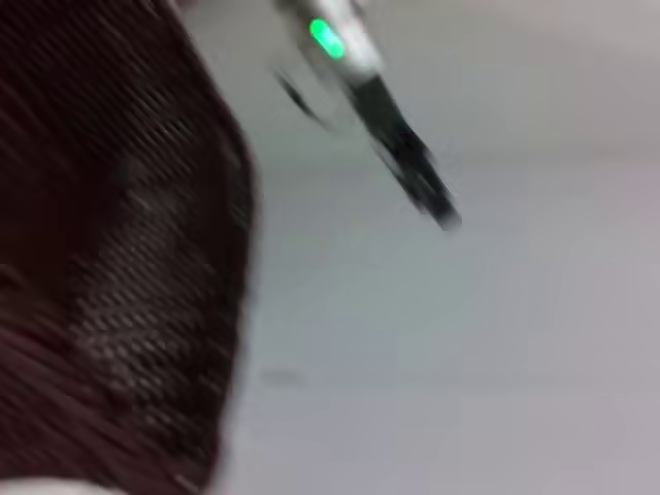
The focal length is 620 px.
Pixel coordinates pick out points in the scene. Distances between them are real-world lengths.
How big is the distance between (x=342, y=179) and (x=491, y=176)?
254 mm

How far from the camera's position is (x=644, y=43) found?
82.7cm

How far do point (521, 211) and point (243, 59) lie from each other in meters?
0.480

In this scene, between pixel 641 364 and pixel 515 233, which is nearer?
pixel 641 364

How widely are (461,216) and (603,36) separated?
0.297 meters

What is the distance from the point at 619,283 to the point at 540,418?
0.741 feet

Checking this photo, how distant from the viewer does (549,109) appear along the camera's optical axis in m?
0.912

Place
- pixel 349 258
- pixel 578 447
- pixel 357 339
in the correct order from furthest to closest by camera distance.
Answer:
pixel 349 258, pixel 357 339, pixel 578 447

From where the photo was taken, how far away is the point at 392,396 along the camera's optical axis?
631 millimetres

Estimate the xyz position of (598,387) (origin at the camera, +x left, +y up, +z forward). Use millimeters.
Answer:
(-245, -129, 590)

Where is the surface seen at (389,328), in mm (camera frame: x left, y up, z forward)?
(-62, -94, 738)

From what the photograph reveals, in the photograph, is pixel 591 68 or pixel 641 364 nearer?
pixel 641 364

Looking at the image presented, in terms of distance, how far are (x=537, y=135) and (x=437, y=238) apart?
0.237 meters

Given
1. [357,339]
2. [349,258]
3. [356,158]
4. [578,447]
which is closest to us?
[578,447]

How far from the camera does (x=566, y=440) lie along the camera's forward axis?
1.780 ft

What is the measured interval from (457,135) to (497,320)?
36.2cm

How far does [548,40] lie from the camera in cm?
84.3

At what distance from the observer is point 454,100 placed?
3.024ft

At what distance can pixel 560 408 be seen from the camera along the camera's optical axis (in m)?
0.575

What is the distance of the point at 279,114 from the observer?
3.404 feet

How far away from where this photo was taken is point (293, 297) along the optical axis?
83.7 centimetres

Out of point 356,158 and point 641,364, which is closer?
point 641,364

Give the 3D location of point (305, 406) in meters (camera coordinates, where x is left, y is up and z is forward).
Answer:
(0.031, -0.160, 0.634)
